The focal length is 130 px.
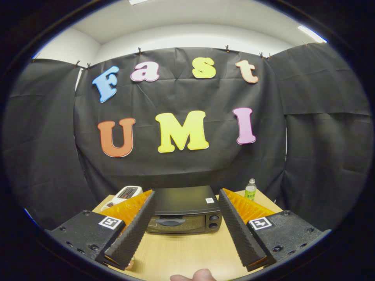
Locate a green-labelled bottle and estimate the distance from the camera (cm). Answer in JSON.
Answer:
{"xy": [249, 189], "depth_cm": 54.2}

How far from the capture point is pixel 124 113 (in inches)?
32.48

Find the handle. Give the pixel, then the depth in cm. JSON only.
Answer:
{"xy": [170, 222], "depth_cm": 34.0}

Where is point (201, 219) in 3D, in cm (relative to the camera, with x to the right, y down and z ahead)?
(5.1, 33.7, 37.3)

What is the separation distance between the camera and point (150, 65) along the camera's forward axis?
84.2 cm

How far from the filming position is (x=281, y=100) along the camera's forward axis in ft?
2.872

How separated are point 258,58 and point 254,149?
1129mm

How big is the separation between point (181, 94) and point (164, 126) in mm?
301

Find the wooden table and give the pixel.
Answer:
(186, 251)

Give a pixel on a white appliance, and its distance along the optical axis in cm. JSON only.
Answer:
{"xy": [126, 193], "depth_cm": 57.0}

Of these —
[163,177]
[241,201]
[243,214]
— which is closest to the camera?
[243,214]

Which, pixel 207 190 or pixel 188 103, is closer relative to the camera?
pixel 207 190

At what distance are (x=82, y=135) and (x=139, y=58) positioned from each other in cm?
91.7

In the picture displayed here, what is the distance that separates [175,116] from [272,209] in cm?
91.5

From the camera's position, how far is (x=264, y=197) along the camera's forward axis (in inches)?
23.58

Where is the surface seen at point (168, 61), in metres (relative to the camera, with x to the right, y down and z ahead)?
(-0.165, -0.781, 0.858)

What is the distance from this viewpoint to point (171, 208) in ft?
1.373

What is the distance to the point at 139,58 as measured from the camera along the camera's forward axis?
0.838m

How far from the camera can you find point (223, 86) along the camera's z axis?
0.889 m

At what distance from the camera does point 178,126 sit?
0.857m

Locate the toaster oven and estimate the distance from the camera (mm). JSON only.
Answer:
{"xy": [185, 210], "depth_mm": 400}

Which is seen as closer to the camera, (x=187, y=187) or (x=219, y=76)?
(x=187, y=187)
